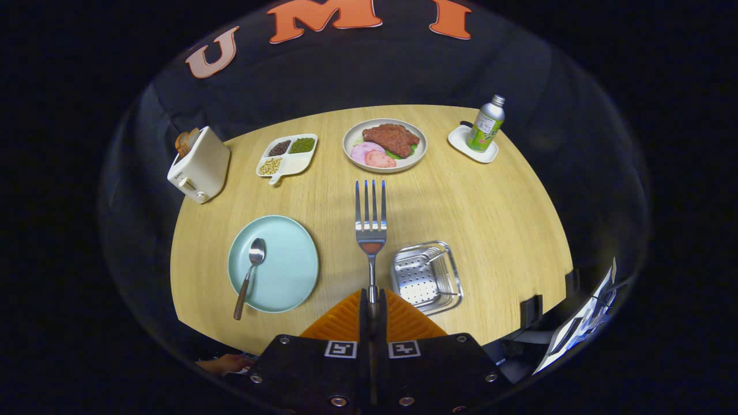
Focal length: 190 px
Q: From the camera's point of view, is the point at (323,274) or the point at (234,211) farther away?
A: The point at (234,211).
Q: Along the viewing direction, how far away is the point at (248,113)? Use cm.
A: About 55.1 cm from the camera.
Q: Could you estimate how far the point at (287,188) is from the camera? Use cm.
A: Somewhere near 40.1 cm.
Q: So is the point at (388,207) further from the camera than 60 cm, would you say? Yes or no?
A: no
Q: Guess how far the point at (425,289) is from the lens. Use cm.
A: Around 27.7 cm.
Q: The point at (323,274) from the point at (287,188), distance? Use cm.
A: About 23.8 cm.
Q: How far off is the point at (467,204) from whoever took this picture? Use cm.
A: The camera is 35.6 cm from the point at (467,204).
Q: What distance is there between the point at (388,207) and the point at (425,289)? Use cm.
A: Just about 18.4 cm.
